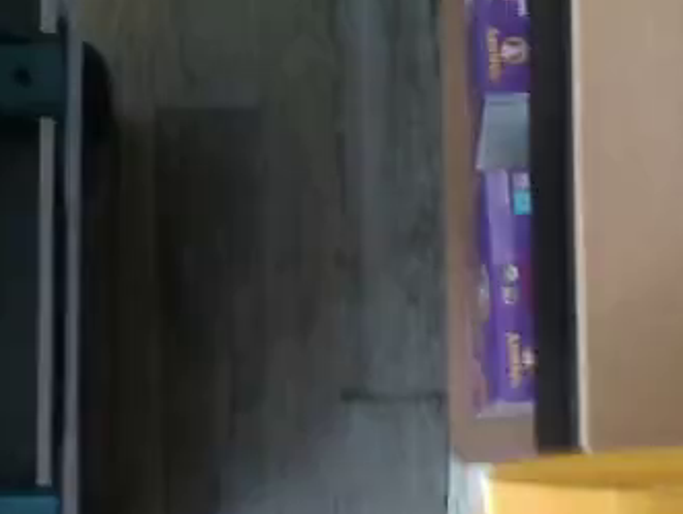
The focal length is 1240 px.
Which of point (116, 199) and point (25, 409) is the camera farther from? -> point (116, 199)
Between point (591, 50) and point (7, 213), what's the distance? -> around 18.6 inches
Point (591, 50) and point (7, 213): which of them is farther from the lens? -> point (7, 213)
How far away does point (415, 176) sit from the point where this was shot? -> around 40.0 inches
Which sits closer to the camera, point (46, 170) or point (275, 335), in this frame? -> point (46, 170)
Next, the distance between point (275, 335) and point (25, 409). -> around 13.7 inches
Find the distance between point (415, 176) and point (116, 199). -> around 9.6 inches
